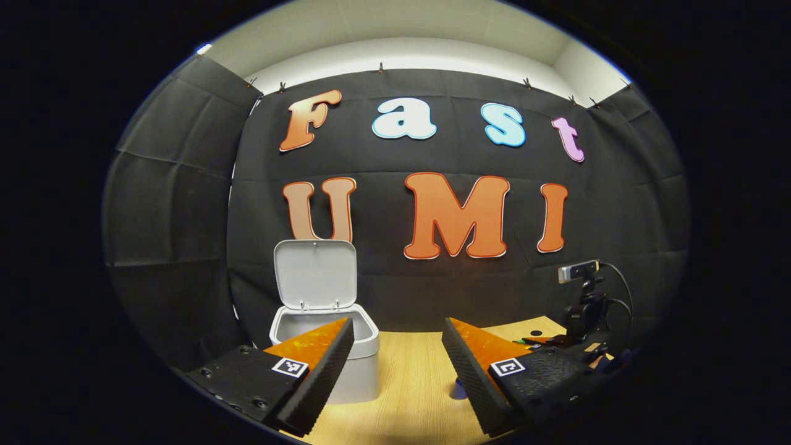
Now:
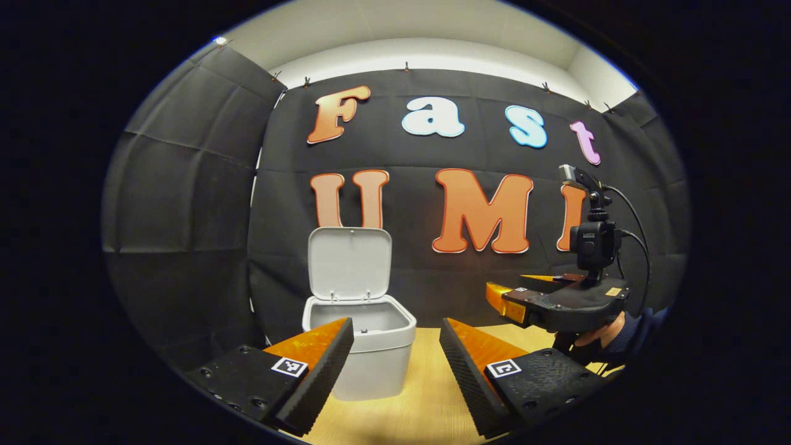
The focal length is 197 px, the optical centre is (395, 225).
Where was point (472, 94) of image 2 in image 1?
[446, 94]
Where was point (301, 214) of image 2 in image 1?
[275, 223]
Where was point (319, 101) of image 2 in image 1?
[292, 107]
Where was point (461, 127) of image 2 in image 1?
[433, 128]
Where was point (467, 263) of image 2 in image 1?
[442, 268]
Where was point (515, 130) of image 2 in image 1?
[490, 129]
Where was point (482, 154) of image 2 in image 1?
[455, 155]
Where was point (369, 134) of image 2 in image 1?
[339, 139]
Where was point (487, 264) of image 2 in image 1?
[463, 269]
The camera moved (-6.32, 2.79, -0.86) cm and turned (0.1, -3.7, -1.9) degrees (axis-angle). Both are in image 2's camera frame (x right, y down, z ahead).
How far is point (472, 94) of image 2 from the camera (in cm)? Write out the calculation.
Match in image 1: (446, 94)
Lens distortion: too large to triangulate
Depth by eye ~ 67.3 cm
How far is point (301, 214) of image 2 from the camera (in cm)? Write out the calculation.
Match in image 1: (275, 223)
Lens distortion: too large to triangulate
Depth by eye ~ 80.3 cm
